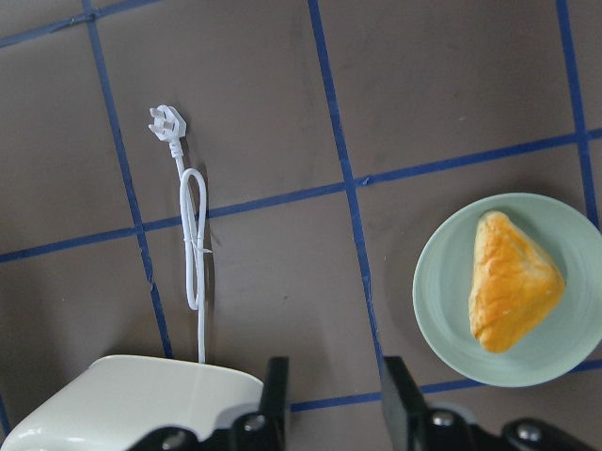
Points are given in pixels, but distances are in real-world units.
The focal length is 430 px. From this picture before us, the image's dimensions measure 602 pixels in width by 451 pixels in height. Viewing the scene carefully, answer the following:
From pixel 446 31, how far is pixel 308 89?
0.149m

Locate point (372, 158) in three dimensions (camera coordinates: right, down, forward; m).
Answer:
(0.070, -0.069, 0.462)

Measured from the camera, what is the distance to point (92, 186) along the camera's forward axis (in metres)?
0.500

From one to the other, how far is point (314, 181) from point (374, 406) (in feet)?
0.870

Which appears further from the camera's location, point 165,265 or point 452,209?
point 165,265

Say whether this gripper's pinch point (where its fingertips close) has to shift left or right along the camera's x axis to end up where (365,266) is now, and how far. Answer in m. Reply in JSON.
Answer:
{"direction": "right", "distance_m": 0.054}

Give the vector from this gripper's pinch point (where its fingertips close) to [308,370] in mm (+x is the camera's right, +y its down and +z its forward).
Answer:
(-9, 110, 340)

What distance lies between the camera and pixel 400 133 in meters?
0.456

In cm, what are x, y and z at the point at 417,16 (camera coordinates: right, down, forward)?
(11.2, -20.9, 43.9)

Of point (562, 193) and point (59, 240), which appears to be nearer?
point (562, 193)

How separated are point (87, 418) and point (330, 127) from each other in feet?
1.190

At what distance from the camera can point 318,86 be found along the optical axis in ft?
1.504

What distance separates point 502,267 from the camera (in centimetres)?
41.7

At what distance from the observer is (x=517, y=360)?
1.515ft

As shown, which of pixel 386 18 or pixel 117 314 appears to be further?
pixel 117 314

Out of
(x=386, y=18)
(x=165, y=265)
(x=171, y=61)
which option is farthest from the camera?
(x=165, y=265)

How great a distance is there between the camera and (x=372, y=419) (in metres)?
0.499

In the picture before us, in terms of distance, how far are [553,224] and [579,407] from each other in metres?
0.210

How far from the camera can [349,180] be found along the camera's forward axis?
0.468 m

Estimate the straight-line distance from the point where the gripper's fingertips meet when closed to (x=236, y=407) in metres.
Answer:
0.301

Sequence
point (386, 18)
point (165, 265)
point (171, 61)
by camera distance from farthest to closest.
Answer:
point (165, 265) → point (171, 61) → point (386, 18)

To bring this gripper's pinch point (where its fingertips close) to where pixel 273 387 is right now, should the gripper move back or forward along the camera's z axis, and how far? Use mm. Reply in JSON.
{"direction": "back", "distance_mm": 27}

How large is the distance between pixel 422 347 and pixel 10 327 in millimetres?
499

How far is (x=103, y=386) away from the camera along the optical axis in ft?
1.446

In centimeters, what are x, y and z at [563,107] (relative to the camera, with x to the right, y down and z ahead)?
(25.9, -11.6, 43.6)

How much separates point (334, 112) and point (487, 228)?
0.196 m

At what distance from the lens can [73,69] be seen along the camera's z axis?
0.483 m
